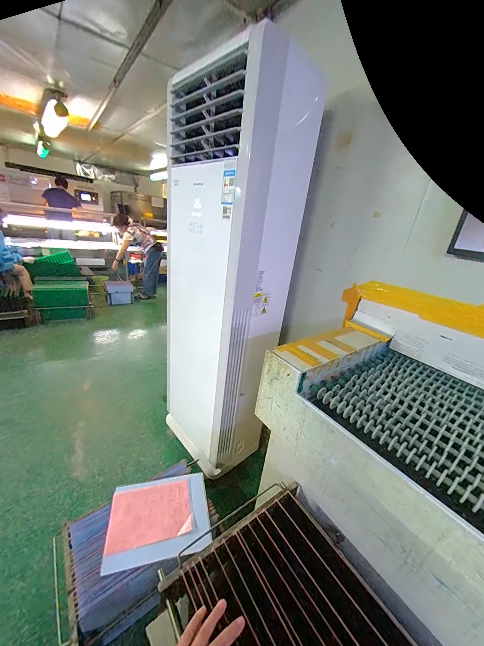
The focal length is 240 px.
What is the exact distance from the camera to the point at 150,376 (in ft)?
8.809

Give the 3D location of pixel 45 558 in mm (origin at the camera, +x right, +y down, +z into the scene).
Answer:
(-913, 1095, 1134)

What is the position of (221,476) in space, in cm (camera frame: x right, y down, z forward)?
(-13.4, 100.7, 160.0)

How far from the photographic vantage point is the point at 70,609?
809mm

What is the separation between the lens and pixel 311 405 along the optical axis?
0.707m

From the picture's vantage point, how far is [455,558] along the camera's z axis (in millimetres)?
463

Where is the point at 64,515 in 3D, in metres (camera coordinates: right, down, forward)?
(-0.953, 1.032, 1.305)

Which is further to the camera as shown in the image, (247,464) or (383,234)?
(247,464)

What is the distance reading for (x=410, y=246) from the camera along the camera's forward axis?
1013 mm

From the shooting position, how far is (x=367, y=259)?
1159 millimetres

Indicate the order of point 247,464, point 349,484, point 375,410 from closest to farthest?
point 349,484 → point 375,410 → point 247,464

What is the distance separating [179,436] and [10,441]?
1158 mm

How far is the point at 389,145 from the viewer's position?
103.7 cm

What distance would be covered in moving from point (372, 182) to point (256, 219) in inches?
22.09

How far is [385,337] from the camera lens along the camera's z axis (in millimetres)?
1077

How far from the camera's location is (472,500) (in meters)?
0.498

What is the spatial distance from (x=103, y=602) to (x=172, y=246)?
4.940 ft

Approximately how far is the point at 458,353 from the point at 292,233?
2.774ft

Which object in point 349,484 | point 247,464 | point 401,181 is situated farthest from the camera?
point 247,464

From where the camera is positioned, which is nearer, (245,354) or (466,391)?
(466,391)

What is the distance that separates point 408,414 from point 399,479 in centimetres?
26.3

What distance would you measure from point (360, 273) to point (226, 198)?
722mm

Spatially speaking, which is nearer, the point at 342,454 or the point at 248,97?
the point at 342,454
